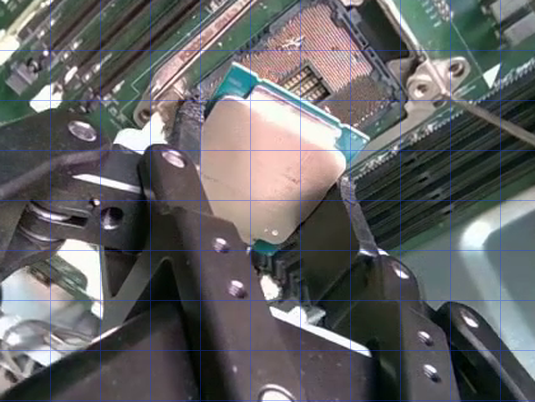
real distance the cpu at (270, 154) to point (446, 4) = 8cm.
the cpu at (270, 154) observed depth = 14cm.
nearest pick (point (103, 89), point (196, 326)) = Point (196, 326).
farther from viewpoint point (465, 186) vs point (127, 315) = Point (465, 186).
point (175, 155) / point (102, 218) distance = 2cm.
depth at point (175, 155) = 11cm.
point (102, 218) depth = 10cm.
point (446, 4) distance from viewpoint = 17cm.
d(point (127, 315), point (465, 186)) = 16cm.
